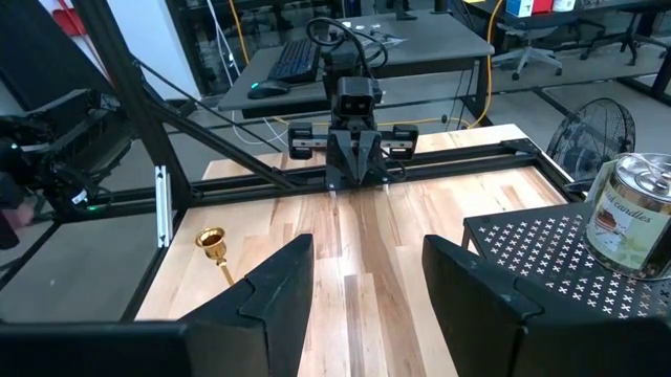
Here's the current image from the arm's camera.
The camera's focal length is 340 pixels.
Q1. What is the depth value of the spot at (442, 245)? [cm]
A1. 9.4

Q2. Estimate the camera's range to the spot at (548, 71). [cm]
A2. 321.9

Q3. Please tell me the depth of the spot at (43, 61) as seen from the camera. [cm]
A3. 234.6

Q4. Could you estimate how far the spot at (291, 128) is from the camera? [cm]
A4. 45.9

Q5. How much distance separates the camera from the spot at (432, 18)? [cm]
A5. 122.4

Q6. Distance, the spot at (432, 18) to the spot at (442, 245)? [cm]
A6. 133.4

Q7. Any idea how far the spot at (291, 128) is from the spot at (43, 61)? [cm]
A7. 289.2

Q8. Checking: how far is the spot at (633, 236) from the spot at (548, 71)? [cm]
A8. 359.3

